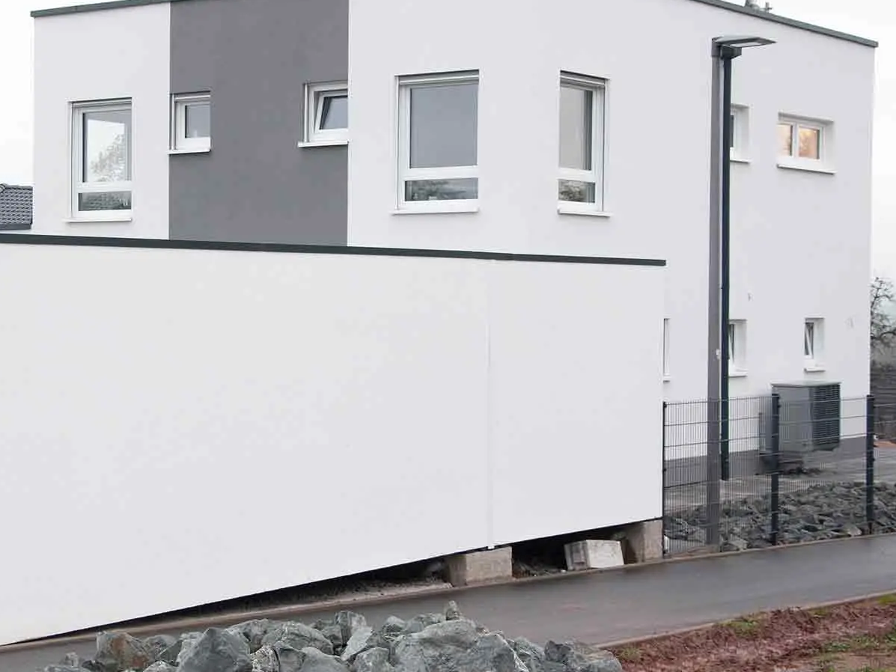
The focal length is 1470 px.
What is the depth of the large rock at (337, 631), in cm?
805.5
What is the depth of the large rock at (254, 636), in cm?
777.7
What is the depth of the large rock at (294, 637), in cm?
768.0
